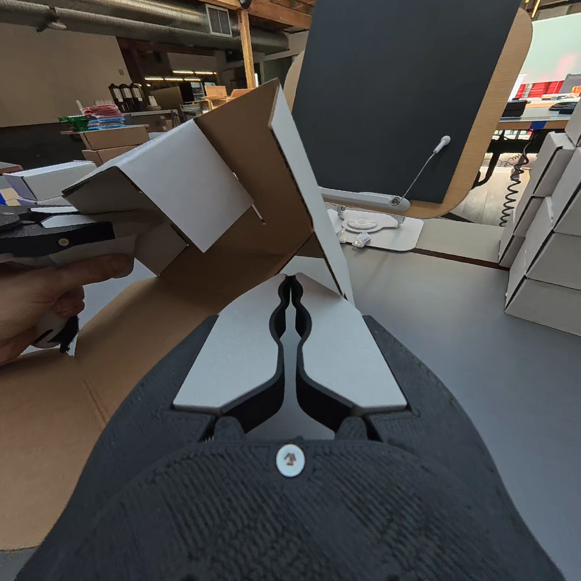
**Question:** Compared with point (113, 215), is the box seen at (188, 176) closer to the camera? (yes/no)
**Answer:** Yes.

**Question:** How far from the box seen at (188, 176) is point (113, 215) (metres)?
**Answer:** 0.118

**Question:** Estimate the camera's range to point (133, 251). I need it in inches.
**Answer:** 9.5

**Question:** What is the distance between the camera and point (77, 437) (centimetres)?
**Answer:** 15.9

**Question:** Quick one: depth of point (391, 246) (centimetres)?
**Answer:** 44.0

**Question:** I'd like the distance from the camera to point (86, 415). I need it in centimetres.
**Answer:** 17.2

